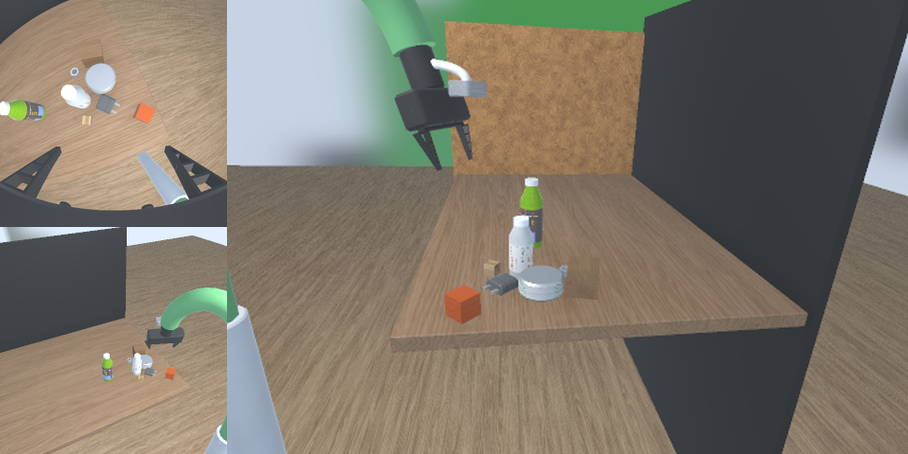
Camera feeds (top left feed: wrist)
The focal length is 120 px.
How far is the charger at <106, 104> from where the picture was taken?
Answer:
Roughly 12.8 inches
Checking: how far is the bottle at <75, 96> from my camera right now?
Answer:
Roughly 9.5 inches
What is the direct line distance between the can at <100, 78> and the nut at <73, 70>?
Answer:
Roughly 4.0 inches
How far does the camera sit from the nut at <73, 70>?
Answer:
Roughly 13.6 inches
Estimate how far from the lens the can at <100, 78> is.
Answer:
Roughly 12.4 inches
